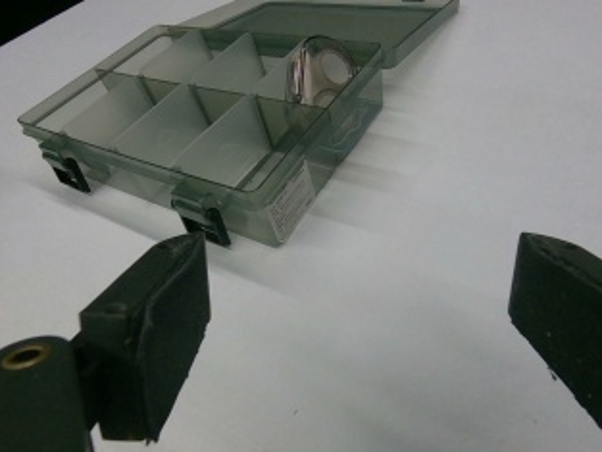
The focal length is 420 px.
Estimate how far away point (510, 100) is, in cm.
25.1
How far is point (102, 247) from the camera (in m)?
0.232
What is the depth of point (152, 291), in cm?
6.9
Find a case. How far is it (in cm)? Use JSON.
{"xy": [239, 152], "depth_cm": 23.3}
